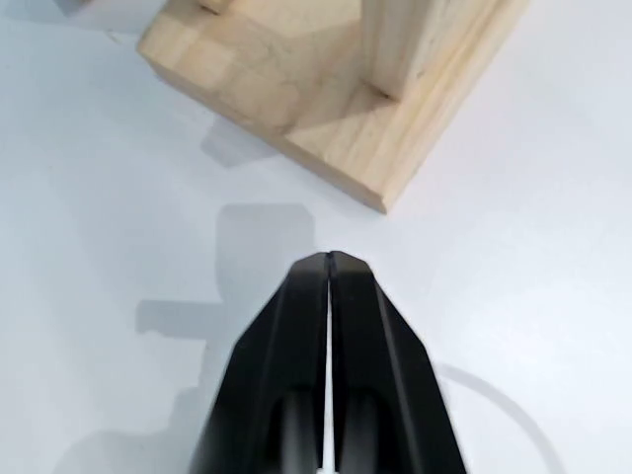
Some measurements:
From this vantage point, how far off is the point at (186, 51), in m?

about 0.141 meters

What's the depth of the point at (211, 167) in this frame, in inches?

about 6.1 inches

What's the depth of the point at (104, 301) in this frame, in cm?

about 15.3 centimeters

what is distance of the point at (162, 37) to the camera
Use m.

about 0.143 meters

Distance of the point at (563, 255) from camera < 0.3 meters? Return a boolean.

true

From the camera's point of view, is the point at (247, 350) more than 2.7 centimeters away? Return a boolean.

true

